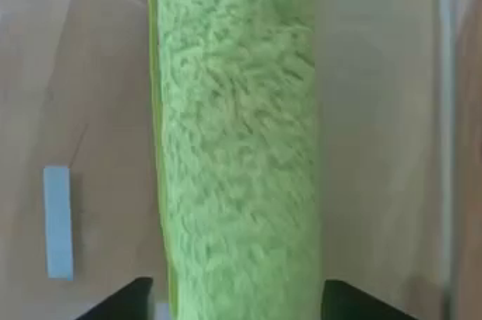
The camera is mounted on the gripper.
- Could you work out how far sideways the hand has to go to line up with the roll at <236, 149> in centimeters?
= left: 0.2
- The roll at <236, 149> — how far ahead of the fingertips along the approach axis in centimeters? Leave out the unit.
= 2.0
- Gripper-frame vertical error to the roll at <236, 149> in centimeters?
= up: 3.3
